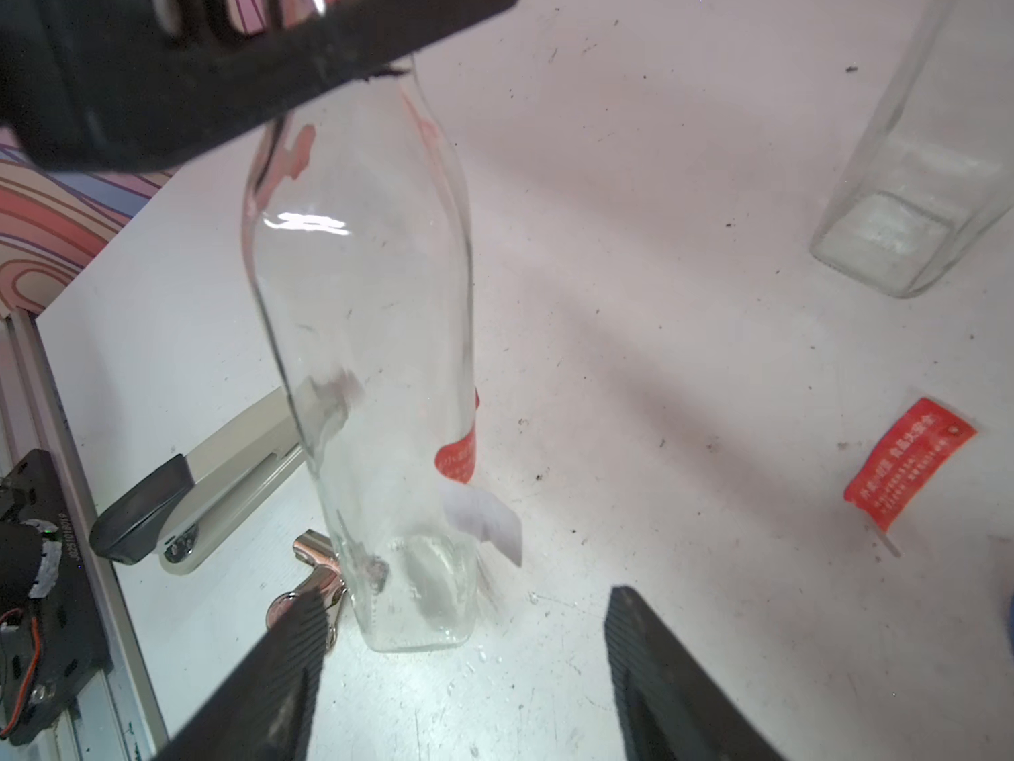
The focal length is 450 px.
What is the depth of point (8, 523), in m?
0.324
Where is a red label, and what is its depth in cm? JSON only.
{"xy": [928, 434], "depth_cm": 19.8}
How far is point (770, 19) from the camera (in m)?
0.321
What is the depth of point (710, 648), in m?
0.197
